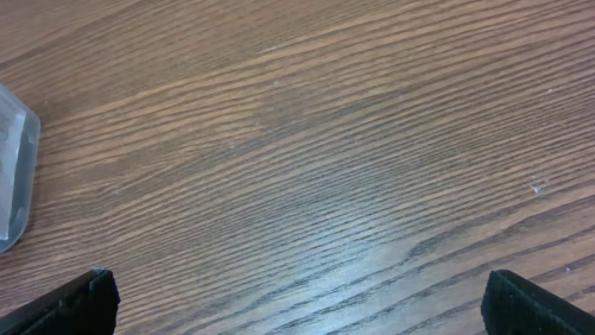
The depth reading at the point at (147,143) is 25.5 centimeters.
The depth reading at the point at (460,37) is 24.7 centimeters.
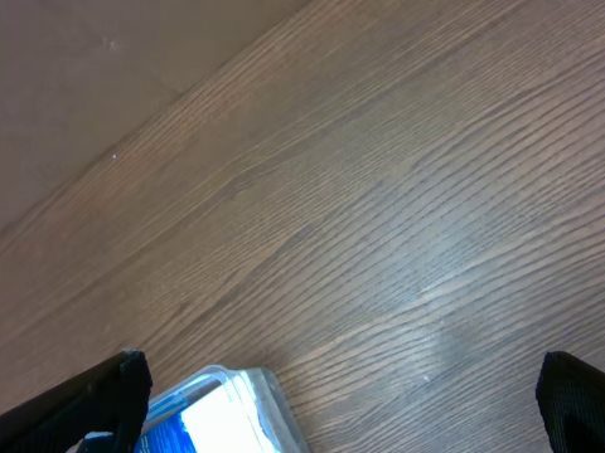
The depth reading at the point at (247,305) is 46.1 centimeters.
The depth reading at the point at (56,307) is 57.6 centimeters.
